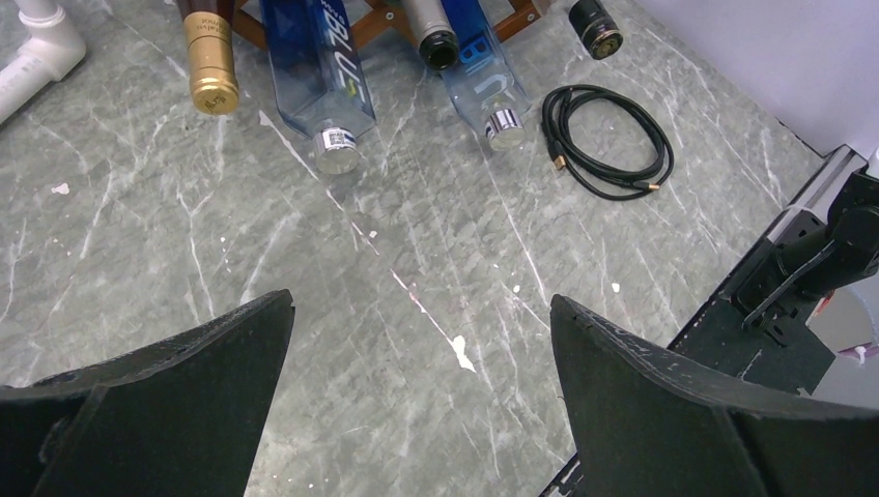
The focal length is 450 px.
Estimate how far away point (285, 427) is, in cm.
32.7
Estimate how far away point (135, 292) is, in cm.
34.5
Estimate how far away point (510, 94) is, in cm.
39.8
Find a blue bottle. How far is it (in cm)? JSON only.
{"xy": [321, 93], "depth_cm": 34.0}
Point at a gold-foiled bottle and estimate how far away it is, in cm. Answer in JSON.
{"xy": [221, 87], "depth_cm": 28.1}
